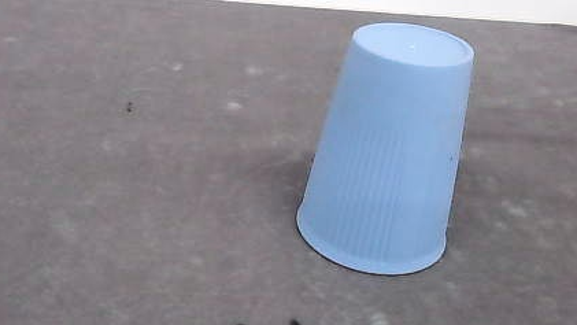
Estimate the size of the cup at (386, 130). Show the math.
Real span ≈ 12.5 cm
Edges: (364, 270), (404, 24)
Span in the image = sqrt((404 - 364)^2 + (270 - 24)^2) = 249 px
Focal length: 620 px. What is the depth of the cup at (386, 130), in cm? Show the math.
Distance from the camera = focal length * real span / span in the image = 620 * 12.5 / 249 = 31.1 cm
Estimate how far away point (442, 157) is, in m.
0.299
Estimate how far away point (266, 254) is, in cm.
32.9
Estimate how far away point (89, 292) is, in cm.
29.2
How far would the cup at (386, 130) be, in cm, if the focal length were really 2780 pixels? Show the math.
Distance from the camera = focal length * real span / span in the image = 2780 * 12.5 / 249 = 139.6 cm
